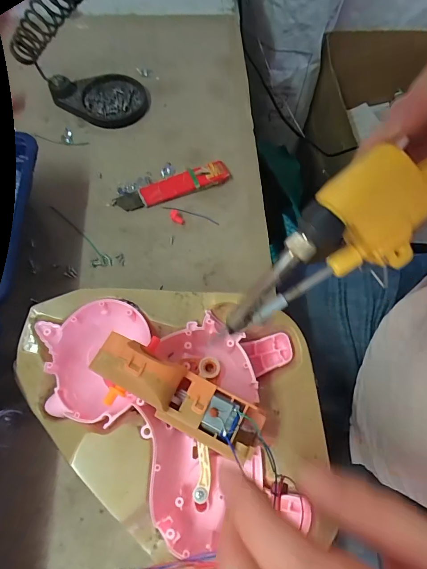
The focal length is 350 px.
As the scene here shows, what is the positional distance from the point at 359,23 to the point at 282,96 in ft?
0.725

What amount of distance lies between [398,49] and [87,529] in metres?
0.973

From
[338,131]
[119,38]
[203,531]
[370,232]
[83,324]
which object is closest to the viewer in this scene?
[370,232]

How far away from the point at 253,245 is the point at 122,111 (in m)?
0.196

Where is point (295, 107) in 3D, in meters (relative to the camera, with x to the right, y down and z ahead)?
(0.177, -0.382, 0.751)

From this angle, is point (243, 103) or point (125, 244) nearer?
point (125, 244)

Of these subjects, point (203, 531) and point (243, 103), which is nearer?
point (203, 531)

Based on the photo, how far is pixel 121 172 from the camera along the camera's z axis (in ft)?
1.058

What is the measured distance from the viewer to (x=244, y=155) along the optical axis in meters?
0.336

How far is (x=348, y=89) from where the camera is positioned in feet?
2.706

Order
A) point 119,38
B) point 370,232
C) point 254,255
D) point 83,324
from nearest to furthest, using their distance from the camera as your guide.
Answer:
point 370,232 < point 83,324 < point 254,255 < point 119,38

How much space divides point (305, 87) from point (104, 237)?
0.637 m

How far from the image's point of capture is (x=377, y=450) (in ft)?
0.891

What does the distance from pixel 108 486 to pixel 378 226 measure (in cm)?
18.4

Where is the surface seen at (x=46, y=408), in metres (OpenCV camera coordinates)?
(-0.105, 0.078, 0.218)

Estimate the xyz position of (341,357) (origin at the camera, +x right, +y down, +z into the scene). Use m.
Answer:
(0.125, 0.072, 0.341)

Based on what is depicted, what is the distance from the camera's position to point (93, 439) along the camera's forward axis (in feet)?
0.626

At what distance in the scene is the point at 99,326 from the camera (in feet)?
0.760

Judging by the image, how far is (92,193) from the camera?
313 millimetres

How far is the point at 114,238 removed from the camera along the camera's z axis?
29.6 cm

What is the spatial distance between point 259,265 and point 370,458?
0.600 feet

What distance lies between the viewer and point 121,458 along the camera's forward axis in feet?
0.617

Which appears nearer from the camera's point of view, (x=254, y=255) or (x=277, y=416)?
(x=277, y=416)
